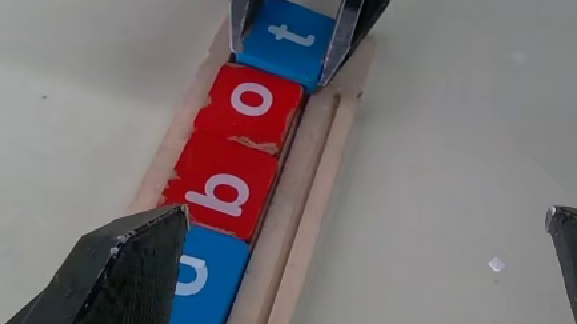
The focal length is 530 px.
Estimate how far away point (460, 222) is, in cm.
17.8
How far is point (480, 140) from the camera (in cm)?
19.4
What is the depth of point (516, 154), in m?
0.193
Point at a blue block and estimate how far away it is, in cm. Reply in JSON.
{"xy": [287, 40], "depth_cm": 19.3}
